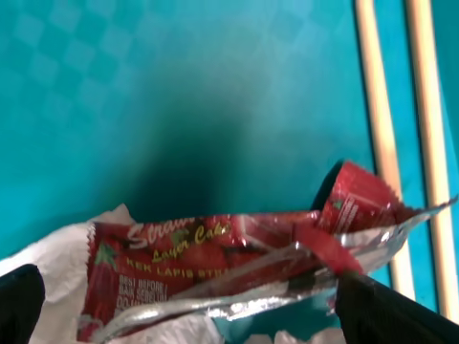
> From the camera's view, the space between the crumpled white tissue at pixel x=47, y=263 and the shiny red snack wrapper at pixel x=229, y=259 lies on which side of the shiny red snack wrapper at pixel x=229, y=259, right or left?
left
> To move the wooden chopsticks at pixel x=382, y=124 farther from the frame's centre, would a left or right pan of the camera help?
left
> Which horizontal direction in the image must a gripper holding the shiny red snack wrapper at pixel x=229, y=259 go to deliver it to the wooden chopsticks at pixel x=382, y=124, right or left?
right
